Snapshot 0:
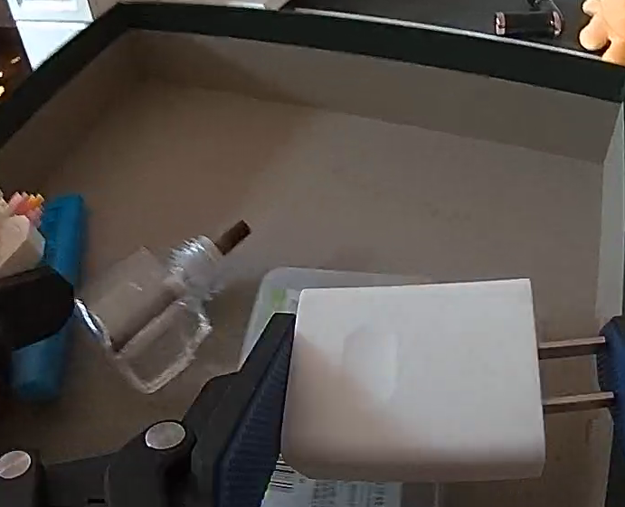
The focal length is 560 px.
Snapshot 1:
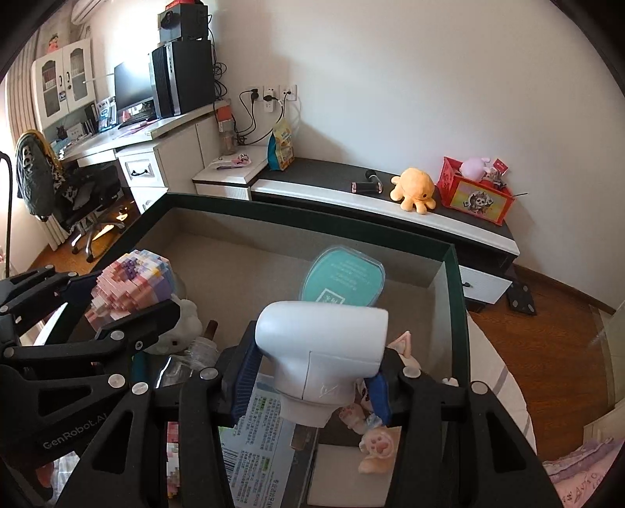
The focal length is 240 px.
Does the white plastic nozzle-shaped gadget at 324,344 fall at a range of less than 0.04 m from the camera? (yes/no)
no
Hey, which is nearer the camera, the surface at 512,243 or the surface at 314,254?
surface at 314,254
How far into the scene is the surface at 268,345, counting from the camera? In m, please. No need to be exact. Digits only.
0.09
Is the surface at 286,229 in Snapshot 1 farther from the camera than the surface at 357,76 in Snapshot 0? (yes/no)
no
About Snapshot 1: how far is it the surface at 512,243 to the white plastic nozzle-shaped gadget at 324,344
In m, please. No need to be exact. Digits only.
1.12
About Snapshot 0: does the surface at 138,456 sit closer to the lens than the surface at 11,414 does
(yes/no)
yes
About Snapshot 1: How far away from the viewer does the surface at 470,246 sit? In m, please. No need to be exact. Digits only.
0.85
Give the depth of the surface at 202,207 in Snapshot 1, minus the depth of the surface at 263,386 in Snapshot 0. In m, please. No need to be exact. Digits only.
0.12
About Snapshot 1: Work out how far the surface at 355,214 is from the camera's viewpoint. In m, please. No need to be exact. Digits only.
0.86
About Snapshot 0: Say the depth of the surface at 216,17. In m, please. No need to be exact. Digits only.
0.27
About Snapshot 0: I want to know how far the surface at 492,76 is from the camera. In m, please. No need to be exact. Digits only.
0.23
